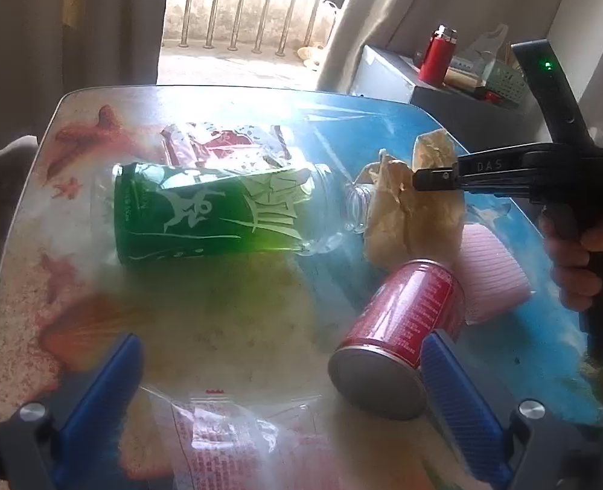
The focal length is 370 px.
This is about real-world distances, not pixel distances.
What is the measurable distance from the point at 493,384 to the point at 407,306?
12.0 cm

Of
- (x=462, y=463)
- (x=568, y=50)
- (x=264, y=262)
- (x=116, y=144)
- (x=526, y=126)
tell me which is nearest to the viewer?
(x=462, y=463)

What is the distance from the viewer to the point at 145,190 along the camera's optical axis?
0.210 meters

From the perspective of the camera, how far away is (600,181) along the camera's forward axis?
0.158m

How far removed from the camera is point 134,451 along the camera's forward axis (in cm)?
16.6

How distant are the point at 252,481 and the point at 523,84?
1.444 m

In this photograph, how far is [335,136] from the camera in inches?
17.76

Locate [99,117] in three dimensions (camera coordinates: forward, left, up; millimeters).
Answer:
(369, 235, 149)

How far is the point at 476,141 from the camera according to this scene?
46.21 inches

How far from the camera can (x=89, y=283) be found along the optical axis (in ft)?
0.750

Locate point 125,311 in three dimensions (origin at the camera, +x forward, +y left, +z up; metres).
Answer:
(0.224, 0.116, -0.044)

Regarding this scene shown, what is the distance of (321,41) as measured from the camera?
208.0 cm

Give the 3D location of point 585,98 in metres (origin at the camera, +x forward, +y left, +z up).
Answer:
(0.993, -1.058, 0.528)

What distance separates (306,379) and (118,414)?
0.500 feet

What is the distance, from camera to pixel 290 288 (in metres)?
0.272

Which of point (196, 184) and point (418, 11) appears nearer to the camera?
point (196, 184)

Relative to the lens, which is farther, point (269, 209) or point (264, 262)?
point (264, 262)

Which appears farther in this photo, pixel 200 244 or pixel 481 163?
pixel 200 244

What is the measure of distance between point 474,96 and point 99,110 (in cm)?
112.6

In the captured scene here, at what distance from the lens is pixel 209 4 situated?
1732 mm

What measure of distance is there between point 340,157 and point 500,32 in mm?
1159

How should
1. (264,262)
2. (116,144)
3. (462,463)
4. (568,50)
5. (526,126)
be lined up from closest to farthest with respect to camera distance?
1. (462,463)
2. (264,262)
3. (116,144)
4. (568,50)
5. (526,126)

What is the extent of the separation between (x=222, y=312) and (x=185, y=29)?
6.952ft
